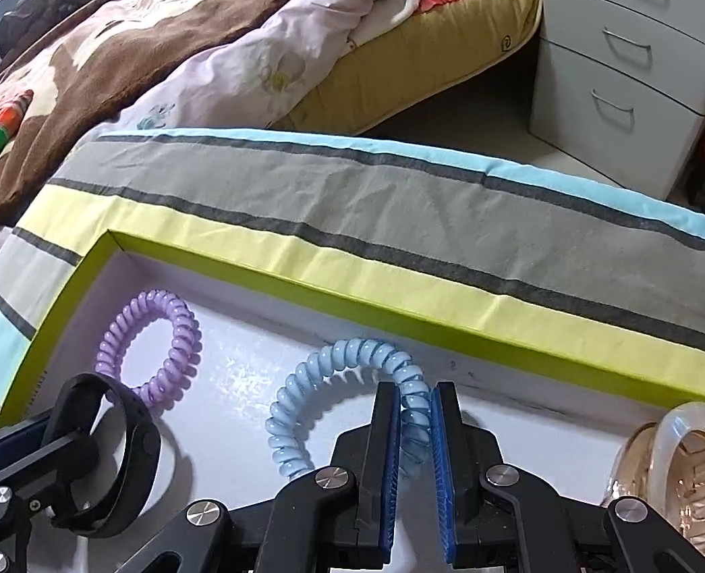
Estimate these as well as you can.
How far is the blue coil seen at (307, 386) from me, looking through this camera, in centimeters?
13.4 cm
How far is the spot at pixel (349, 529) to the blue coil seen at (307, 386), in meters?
0.068 m
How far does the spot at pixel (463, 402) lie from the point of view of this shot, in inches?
5.0 in
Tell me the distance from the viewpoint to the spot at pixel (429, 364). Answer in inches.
5.0 in
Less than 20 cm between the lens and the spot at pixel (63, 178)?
No
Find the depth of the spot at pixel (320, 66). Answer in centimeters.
50.5 cm
